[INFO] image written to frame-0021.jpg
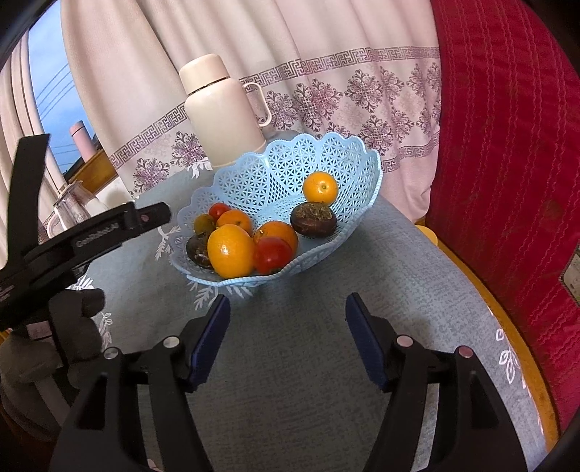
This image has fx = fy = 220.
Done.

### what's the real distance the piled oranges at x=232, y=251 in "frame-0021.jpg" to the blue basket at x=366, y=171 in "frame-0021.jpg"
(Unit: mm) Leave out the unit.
139

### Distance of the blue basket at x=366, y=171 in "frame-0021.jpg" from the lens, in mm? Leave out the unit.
192

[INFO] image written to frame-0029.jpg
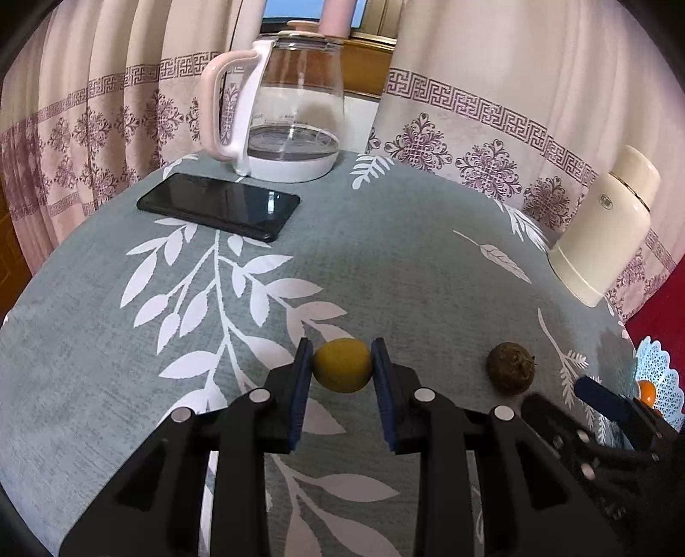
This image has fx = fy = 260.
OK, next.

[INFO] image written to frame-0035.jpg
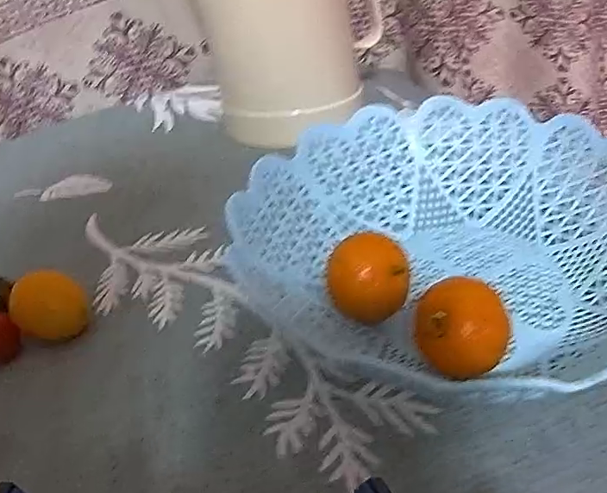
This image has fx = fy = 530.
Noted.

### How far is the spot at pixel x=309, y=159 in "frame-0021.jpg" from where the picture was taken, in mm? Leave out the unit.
264

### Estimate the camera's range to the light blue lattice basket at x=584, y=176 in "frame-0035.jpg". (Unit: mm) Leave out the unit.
262

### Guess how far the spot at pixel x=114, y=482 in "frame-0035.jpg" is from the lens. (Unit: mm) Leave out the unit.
179

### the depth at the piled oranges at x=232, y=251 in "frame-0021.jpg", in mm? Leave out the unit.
157

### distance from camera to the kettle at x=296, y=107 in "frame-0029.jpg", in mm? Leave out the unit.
261

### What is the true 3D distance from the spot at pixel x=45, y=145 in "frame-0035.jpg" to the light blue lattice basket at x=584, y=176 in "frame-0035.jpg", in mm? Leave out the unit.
502

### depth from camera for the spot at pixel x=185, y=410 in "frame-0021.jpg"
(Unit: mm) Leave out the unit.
41

